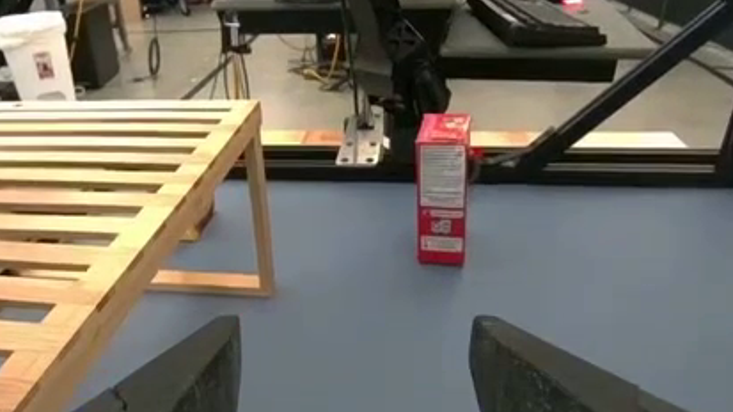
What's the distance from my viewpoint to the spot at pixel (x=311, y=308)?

Roughly 48cm

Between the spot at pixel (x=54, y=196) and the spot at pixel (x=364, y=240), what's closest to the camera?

The spot at pixel (x=54, y=196)

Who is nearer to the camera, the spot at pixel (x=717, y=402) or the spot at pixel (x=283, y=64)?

The spot at pixel (x=717, y=402)

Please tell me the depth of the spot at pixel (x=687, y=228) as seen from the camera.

Roughly 60cm

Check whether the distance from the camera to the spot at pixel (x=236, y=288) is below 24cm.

Nope

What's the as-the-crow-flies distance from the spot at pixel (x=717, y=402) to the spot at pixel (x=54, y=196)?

Roughly 43cm

